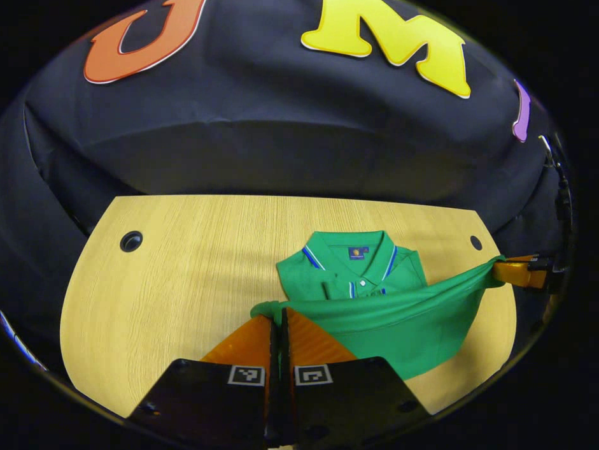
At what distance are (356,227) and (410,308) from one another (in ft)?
0.696

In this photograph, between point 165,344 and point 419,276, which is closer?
point 165,344

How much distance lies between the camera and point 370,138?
12.44 inches

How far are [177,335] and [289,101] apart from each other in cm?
42.8

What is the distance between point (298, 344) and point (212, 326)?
0.204 meters

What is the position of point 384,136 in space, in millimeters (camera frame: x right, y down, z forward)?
(153, -178, 308)

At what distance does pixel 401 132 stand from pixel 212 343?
0.481 m

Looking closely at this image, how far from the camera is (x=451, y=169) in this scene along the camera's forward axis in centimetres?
35.9

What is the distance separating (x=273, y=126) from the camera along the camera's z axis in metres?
0.297

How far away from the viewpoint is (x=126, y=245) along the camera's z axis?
0.289 meters

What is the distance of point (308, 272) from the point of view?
0.304 meters

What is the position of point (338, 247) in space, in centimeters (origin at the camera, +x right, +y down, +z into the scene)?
(6.8, 4.5, 35.0)

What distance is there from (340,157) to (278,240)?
0.688 ft

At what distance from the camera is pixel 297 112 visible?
278 mm

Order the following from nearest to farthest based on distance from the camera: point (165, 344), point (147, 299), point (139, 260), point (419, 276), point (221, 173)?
point (165, 344) → point (147, 299) → point (139, 260) → point (419, 276) → point (221, 173)

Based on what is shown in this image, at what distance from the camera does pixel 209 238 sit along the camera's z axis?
339 mm

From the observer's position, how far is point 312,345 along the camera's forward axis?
90mm

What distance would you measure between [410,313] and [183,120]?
0.499m

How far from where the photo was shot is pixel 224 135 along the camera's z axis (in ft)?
0.985

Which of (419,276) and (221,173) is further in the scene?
(221,173)

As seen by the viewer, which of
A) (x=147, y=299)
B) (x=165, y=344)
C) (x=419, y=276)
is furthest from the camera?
(x=419, y=276)

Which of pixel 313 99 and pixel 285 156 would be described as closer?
pixel 313 99

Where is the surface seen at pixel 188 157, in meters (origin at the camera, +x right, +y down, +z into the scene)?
(-0.207, -0.148, 0.325)
